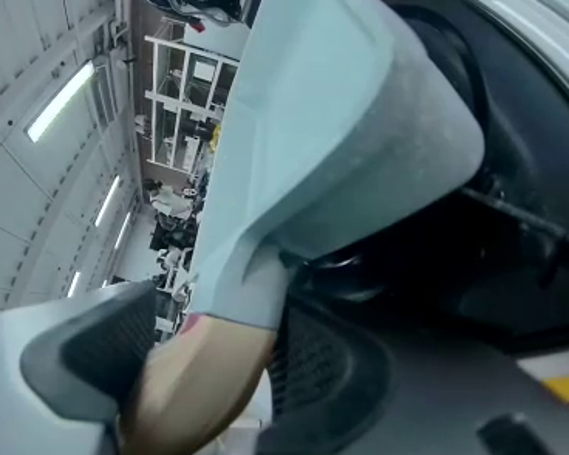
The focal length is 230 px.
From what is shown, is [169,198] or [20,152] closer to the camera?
[20,152]

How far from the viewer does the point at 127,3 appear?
5.793 feet

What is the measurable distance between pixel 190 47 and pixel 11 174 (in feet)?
9.02

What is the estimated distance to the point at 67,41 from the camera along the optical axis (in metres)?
1.31

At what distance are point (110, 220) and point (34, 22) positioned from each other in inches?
160.38

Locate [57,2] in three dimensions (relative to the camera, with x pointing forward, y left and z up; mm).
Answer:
(930, 2241, 2344)

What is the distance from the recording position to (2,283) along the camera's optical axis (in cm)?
170.1

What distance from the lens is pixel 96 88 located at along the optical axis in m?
2.33

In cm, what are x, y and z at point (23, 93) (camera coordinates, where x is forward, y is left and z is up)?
(104.3, 238.8, 117.0)

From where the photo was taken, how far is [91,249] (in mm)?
3864

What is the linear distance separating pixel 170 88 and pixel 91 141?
1.81 meters

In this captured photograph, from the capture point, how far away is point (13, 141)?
1.27 m

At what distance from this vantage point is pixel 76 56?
1679 millimetres

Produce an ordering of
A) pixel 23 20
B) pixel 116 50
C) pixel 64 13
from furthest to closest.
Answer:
pixel 116 50
pixel 64 13
pixel 23 20

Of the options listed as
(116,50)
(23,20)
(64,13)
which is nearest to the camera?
(23,20)

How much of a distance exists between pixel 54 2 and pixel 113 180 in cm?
349.6

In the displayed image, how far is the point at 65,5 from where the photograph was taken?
1053 millimetres

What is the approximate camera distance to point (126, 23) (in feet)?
6.59

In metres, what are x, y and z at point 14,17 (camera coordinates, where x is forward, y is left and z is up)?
(0.574, 2.228, 1.759)

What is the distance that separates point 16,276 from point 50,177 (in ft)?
5.32

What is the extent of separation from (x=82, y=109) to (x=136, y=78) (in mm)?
1165

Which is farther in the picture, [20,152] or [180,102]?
[180,102]

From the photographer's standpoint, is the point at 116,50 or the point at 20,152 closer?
the point at 20,152
